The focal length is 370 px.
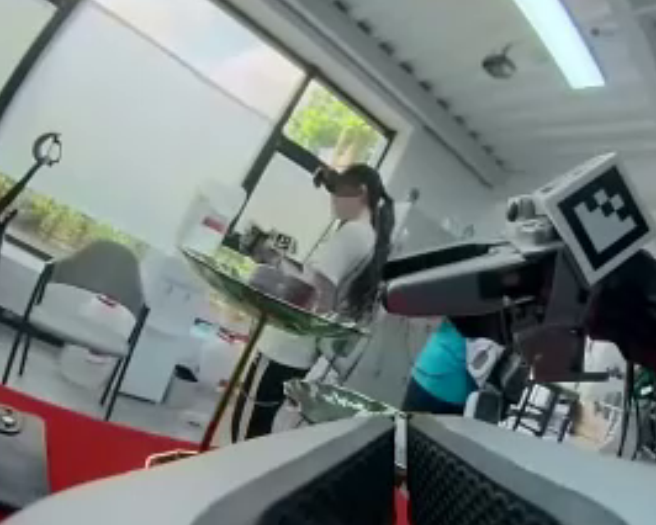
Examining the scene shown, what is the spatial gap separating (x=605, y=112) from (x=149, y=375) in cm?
341.7

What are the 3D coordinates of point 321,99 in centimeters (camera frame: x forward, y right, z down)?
(295.7, -8.3, -135.1)

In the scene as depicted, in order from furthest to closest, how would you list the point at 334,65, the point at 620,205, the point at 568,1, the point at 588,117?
the point at 334,65 → the point at 588,117 → the point at 568,1 → the point at 620,205

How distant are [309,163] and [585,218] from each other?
2.946m

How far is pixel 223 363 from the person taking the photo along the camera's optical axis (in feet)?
8.061

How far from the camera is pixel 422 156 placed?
10.280ft

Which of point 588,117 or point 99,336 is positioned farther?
point 588,117

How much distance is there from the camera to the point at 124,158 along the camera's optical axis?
246.3cm

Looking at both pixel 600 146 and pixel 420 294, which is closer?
pixel 420 294

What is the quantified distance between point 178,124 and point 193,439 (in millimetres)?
2065

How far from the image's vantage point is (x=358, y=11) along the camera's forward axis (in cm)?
240.7

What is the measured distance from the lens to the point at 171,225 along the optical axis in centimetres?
268.7

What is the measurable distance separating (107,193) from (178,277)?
947 mm

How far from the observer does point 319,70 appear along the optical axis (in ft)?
9.391

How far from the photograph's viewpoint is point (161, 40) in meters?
2.396

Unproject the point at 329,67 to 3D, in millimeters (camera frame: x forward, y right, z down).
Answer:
(2765, -32, -1550)

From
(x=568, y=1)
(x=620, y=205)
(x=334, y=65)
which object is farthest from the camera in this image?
(x=334, y=65)

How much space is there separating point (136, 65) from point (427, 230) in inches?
96.35

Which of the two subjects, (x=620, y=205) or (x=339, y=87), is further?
(x=339, y=87)

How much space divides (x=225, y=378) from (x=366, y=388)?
1.013 meters

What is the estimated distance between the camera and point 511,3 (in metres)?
1.677

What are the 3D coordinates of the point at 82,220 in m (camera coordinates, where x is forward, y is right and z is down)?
(2.407, -1.683, -0.256)

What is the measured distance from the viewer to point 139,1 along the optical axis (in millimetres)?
2262
